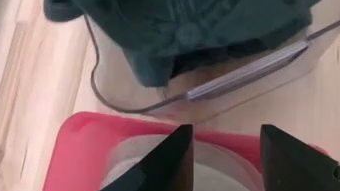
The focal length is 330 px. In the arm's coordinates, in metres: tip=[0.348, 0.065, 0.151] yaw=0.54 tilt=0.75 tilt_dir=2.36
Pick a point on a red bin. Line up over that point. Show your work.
Red bin: pixel (92, 152)
Spot straight below the gripper: (257, 180)
Error right in the picture ≈ -0.141 m
Error up in the picture ≈ 0.025 m
Picture right, in the arm's axes = (cos(yaw), sin(yaw)) = (cos(0.54), sin(0.54)) = (0.858, 0.514)
Picture up, in the arm's axes = (-sin(yaw), cos(yaw)) = (-0.514, 0.858)
Move = error right × picture right + error up × picture up = -0.141 × (0.858, 0.514) + 0.025 × (-0.514, 0.858) = (-0.134, -0.051) m
New position = tip + move = (0.348, 0.065) + (-0.134, -0.051) = (0.214, 0.014) m
Distance to move = √((-0.134)² + (-0.051)²) = 0.143 m
Lined up before the move (within 0.02 m)? 0.143 ≥ 0.02, so no
